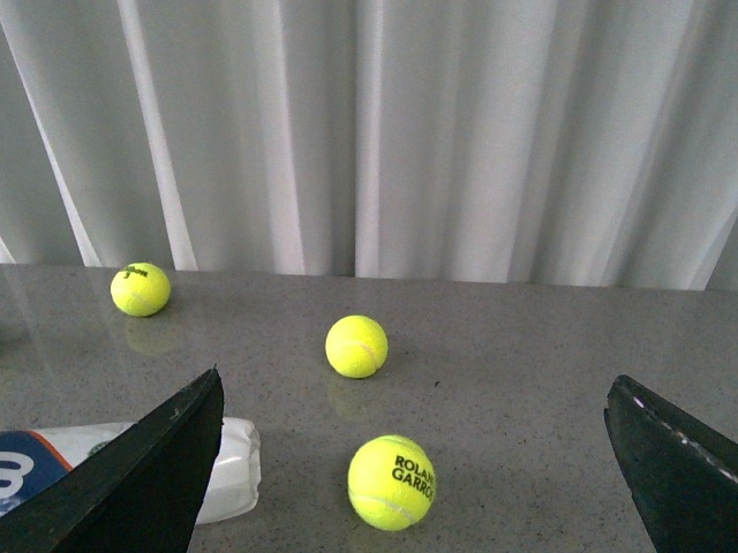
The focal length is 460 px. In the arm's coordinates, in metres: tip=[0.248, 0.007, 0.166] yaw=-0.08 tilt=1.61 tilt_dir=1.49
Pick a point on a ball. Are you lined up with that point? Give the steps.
Ball: at (390, 471)
Where the gripper would land if lowered straight down: below the picture
Offset right in the picture ≈ 0.004 m
Offset up in the picture ≈ 0.156 m
Picture right, in the arm's axes = (cos(yaw), sin(yaw)) = (cos(-0.08), sin(-0.08)) = (0.997, -0.080)
Picture up, in the arm's axes = (-sin(yaw), cos(yaw)) = (0.080, 0.997)
Move = offset right · picture right + offset up · picture up = 0.004 · (0.997, -0.080) + 0.156 · (0.080, 0.997) = (0.016, 0.155) m
New position = tip + move = (0.248, 0.007) + (0.016, 0.155) = (0.264, 0.162) m
Distance to move = √(0.016² + 0.155²) = 0.156 m
Lined up (within 0.02 m)? 0.156 ≥ 0.02, so no
